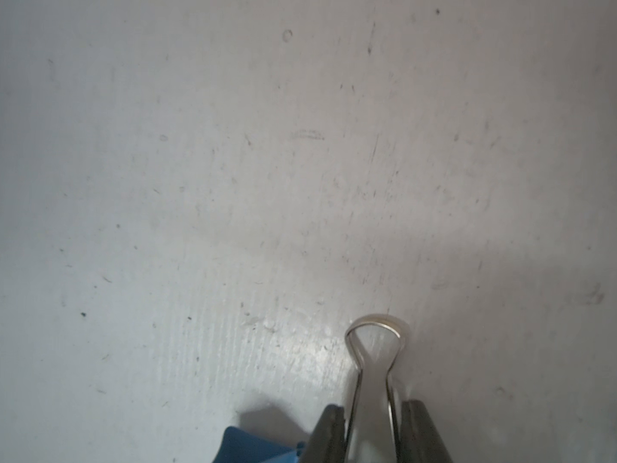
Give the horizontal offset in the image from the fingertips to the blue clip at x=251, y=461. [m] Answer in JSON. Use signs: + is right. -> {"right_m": -0.038}
